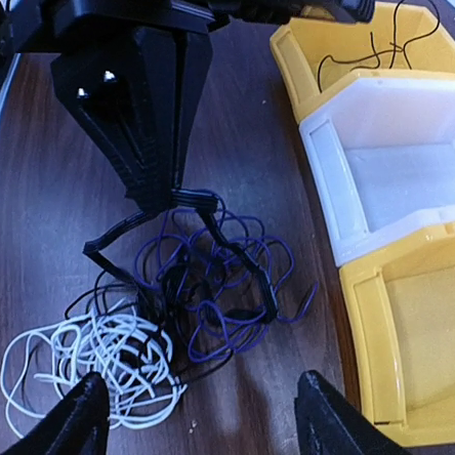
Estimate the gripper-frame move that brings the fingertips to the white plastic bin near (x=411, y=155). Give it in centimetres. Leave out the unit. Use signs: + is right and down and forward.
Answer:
(20, -2, 21)
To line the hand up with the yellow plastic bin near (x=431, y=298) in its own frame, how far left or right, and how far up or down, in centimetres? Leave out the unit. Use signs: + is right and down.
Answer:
(18, 6)
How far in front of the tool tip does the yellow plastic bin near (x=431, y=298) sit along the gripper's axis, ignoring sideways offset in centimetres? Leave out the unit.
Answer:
11
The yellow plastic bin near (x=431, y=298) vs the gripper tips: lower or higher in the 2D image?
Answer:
higher
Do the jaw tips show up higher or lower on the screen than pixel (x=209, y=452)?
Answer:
higher
